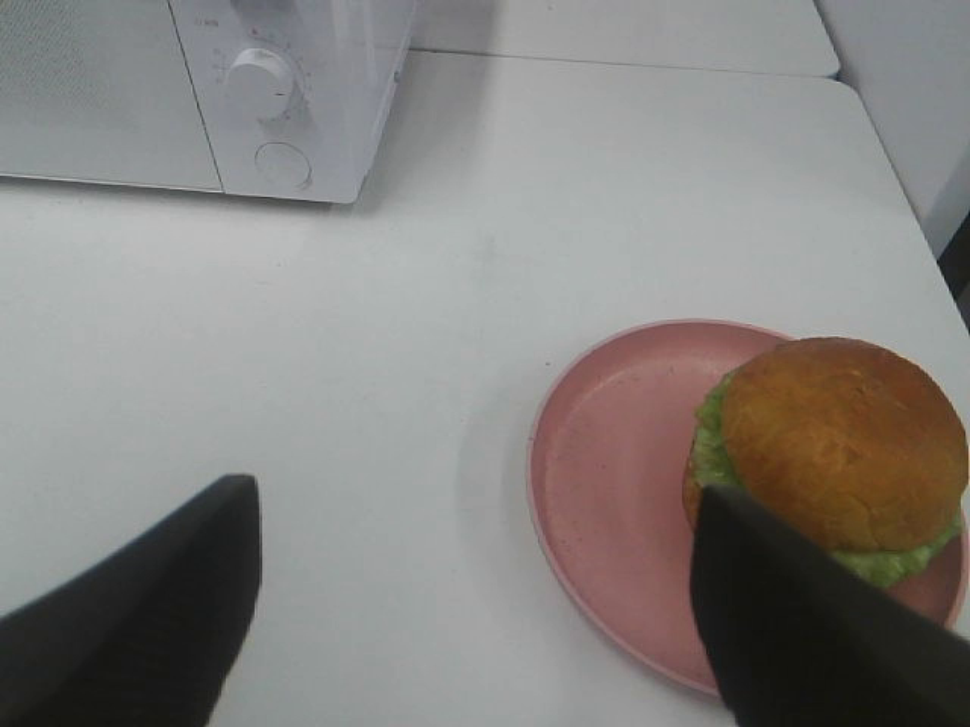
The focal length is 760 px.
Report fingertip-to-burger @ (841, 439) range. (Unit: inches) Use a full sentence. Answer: The distance separating the burger @ (841, 439) from the fingertips is 9.0 inches.
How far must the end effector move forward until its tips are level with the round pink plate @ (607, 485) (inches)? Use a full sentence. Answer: To be level with the round pink plate @ (607, 485), the gripper must still advance 9.3 inches.
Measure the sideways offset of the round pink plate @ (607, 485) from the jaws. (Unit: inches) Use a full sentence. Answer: The left-right offset of the round pink plate @ (607, 485) with respect to the end effector is 2.7 inches right.
